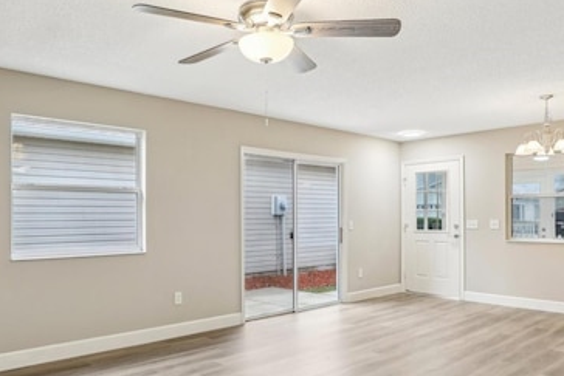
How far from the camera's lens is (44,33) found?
10.8ft

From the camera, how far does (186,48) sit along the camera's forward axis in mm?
3624

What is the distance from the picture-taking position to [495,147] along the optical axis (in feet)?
22.8

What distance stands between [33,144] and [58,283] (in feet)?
4.15

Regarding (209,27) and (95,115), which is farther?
(95,115)

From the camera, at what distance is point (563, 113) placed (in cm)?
599

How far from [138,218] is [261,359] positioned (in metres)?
1.90

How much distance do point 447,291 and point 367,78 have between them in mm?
4255

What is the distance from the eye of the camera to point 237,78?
14.4ft

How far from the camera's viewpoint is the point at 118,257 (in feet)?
15.1

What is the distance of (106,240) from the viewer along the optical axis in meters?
4.63

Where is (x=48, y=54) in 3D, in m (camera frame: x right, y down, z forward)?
(-1.79, -1.01, 3.71)

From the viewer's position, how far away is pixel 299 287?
706 cm

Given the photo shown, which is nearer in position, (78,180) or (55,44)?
(55,44)

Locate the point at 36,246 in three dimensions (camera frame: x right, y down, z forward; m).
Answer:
(-2.19, 0.53, 4.18)

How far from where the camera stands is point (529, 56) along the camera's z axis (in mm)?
3881

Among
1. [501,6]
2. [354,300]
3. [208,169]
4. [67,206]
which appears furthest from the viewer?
[354,300]

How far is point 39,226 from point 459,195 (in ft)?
18.8

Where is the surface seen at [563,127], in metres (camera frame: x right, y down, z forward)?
(3.59, -0.75, 6.32)

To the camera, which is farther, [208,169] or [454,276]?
[454,276]

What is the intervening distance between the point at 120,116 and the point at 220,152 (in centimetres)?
122

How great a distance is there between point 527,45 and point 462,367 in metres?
2.58

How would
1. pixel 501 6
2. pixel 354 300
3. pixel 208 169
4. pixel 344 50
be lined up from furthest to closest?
pixel 354 300, pixel 208 169, pixel 344 50, pixel 501 6
